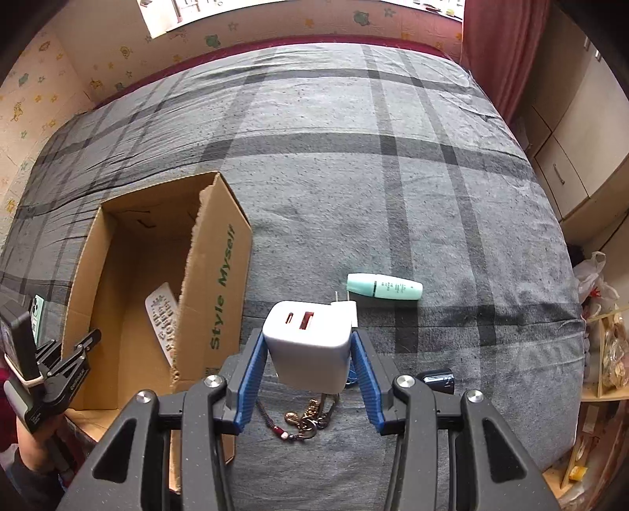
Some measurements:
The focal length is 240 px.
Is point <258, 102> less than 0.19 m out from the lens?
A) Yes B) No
B
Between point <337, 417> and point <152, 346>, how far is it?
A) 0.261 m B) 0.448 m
A
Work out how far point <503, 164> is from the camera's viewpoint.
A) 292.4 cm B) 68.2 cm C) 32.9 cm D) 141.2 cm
C
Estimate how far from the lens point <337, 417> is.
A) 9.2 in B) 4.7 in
A
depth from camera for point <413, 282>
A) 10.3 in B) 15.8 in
A
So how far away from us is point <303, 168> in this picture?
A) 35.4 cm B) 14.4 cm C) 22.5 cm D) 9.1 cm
A
